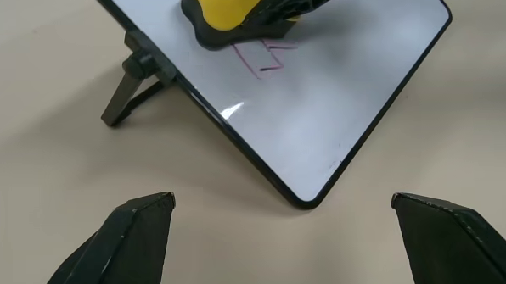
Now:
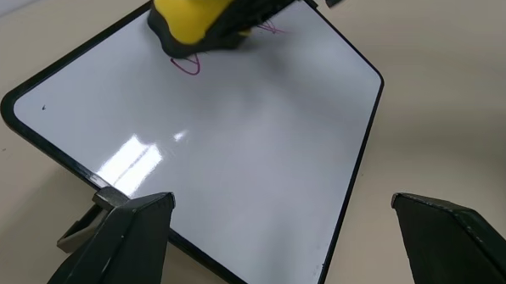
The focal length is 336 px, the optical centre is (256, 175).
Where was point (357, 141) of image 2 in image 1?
[401, 65]
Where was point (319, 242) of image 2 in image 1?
[341, 143]
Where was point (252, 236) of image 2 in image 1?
[271, 118]
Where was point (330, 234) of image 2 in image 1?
[354, 139]
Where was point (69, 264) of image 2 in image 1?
on the gripper
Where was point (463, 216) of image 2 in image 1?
on the gripper
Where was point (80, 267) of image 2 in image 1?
on the gripper
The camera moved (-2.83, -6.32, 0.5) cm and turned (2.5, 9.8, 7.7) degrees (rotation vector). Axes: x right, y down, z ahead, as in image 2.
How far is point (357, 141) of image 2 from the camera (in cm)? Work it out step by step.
Same point in image 1: (401, 65)
Lens distortion: small
With the camera's turn undone = (401, 65) rotated by (-2.5, -9.8, -7.7) degrees = (322, 73)
Disparity in y = 73 - 141 = -68 px
Pixels from centre = 73 - 175 = -102 px
Depth = (focal length * move down - pixels from centre * move ahead) / disparity = (336 * (-6.32) - (-102) * 0.5) / (-68) = (-2123.52 - (-51)) / (-68) = -2072.52 / (-68) = 30.5 cm
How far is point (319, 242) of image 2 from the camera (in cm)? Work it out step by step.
Same point in image 1: (341, 143)
Lens distortion: small
With the camera's turn undone = (341, 143) rotated by (-2.5, -9.8, -7.7) degrees = (278, 151)
Disparity in y = 151 - 242 = -91 px
Pixels from centre = 151 - 175 = -24 px
Depth = (focal length * move down - pixels from centre * move ahead) / disparity = (336 * (-6.32) - (-24) * 0.5) / (-91) = (-2123.52 - (-12)) / (-91) = -2111.52 / (-91) = 23.2 cm
